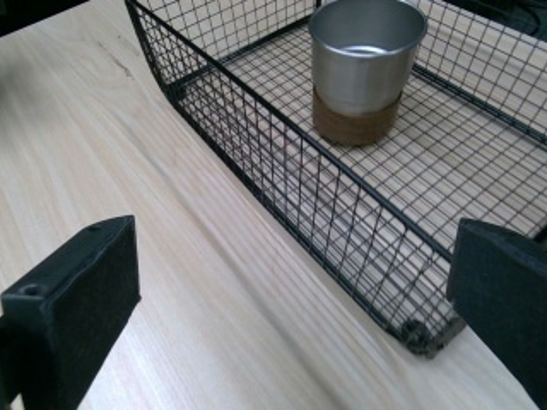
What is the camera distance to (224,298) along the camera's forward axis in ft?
0.806

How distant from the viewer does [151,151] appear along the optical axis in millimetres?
327

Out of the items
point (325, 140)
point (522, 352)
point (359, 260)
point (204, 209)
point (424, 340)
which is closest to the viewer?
point (522, 352)

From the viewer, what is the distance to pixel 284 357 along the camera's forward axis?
22.2 centimetres

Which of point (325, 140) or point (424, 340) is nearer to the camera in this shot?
point (424, 340)

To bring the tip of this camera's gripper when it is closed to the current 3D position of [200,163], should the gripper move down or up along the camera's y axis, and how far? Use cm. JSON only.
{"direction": "up", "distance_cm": 4.2}

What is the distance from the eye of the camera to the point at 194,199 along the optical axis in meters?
0.293

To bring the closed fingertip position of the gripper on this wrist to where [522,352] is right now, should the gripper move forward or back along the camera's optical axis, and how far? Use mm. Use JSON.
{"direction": "back", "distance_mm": 40}

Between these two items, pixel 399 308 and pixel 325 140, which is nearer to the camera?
pixel 399 308

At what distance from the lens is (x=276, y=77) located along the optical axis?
37.0 cm

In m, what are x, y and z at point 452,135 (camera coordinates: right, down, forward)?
(0.146, -0.057, 0.312)

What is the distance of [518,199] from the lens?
0.275 m

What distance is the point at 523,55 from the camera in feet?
1.180

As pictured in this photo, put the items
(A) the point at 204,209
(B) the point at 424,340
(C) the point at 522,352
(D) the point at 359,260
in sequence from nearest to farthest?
1. (C) the point at 522,352
2. (B) the point at 424,340
3. (D) the point at 359,260
4. (A) the point at 204,209

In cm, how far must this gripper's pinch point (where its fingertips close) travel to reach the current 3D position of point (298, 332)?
13.8

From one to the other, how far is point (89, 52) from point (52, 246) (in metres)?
0.266

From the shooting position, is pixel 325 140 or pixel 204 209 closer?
pixel 204 209

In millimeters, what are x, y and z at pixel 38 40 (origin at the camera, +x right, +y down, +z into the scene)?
(-296, -208, 450)

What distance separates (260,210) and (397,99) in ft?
0.435

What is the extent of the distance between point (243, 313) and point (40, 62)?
394mm

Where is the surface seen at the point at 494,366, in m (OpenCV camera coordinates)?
(0.124, 0.091, 0.214)

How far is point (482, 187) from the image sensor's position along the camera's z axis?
0.923 ft

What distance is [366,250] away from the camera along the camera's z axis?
0.258 metres

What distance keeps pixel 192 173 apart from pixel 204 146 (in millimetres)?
32

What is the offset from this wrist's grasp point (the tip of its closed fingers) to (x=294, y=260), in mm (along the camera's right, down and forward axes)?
(11, 32, 146)

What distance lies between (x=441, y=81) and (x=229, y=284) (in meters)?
0.267

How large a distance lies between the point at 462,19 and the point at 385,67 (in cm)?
23.8
